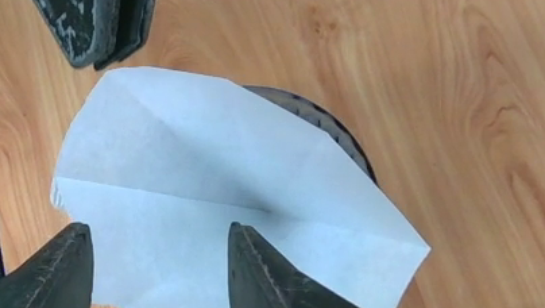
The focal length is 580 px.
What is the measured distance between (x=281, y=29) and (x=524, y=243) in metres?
0.219

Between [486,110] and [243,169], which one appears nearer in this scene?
[243,169]

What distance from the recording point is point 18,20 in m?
0.443

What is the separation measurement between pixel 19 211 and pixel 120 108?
10.27 inches

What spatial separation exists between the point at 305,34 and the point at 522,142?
164 mm

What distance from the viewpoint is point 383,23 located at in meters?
0.446

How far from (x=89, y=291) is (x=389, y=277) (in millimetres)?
91

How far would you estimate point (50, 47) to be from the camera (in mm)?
437

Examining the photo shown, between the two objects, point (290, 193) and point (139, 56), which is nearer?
point (290, 193)

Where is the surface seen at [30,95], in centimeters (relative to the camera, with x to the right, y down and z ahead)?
(-18.8, -4.6, 42.7)

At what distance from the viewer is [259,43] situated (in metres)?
0.441

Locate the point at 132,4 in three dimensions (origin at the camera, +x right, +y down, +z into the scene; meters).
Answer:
(-0.032, -0.034, 0.131)

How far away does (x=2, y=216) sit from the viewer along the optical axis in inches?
15.77

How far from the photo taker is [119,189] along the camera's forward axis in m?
0.183

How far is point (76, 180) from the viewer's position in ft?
0.598

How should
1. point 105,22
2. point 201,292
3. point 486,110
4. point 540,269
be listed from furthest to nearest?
point 486,110 → point 540,269 → point 201,292 → point 105,22

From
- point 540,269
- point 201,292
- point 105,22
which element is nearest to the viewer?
point 105,22

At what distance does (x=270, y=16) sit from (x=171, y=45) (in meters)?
0.077

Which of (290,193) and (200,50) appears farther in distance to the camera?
(200,50)

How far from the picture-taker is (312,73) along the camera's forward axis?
17.14 inches

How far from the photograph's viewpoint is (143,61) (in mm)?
435

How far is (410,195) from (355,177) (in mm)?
239

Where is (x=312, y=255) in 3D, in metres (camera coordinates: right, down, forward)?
(0.011, 0.032, 0.184)
